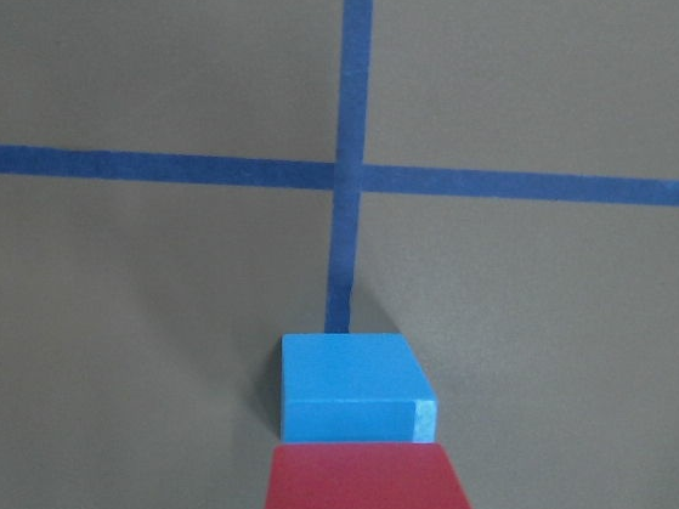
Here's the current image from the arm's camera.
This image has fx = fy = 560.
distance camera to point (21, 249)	200 mm
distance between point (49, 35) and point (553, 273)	201 mm
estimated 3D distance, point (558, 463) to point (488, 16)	189 mm
